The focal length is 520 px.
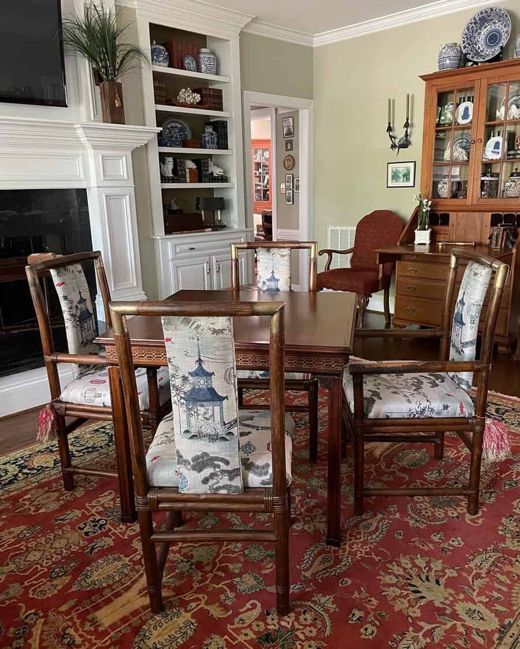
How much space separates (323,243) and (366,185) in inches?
32.6

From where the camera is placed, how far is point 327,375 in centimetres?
173

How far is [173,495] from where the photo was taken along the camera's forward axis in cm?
153

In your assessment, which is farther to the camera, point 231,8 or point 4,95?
point 231,8

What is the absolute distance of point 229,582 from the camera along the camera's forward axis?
174 centimetres

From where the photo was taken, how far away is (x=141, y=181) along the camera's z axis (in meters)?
4.10

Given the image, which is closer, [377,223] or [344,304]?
[344,304]

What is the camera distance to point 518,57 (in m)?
3.76

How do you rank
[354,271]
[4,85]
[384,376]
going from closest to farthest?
[384,376]
[4,85]
[354,271]

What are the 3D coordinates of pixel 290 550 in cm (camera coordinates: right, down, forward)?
(11, 83, 189)

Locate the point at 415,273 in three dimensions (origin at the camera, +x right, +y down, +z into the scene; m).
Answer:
(1.24, -0.41, 4.14)

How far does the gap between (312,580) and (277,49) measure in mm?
4811

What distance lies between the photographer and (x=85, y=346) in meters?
2.38

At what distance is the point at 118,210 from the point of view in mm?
3783

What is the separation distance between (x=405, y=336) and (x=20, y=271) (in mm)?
2498

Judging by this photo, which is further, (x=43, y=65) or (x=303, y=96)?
(x=303, y=96)

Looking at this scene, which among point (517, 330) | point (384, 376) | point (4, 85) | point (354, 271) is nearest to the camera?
point (384, 376)

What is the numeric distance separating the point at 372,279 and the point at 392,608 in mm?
3278

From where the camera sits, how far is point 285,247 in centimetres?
279

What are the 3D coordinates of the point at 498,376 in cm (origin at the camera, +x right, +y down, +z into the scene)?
(158, 35, 344)

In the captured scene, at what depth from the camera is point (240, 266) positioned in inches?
189

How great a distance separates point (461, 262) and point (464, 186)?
73 cm

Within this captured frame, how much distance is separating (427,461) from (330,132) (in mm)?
3979
